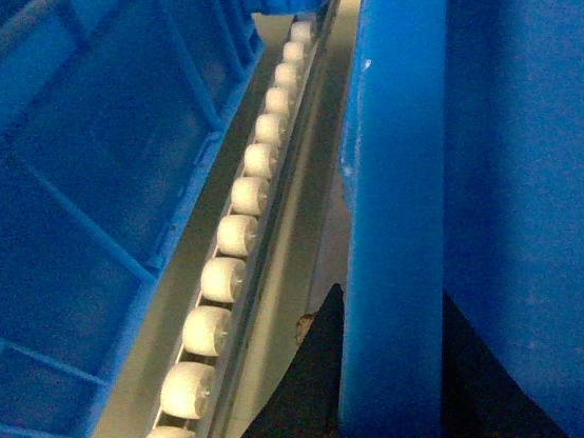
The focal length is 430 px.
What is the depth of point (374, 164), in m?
0.069
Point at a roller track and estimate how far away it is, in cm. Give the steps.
Location: (241, 230)
Endpoints: (216, 229), (265, 246)
Size in pixels = sqrt((265 - 216)^2 + (246 - 229)^2) = 52 px
Actual size ≈ 4.0 cm
Distance = focal length * actual size / size in pixels = 430 * 4.0 / 52 = 33.1 cm
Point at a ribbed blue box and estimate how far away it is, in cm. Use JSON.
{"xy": [88, 204], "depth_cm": 22.3}
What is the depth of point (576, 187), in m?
0.228
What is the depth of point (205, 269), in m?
0.295
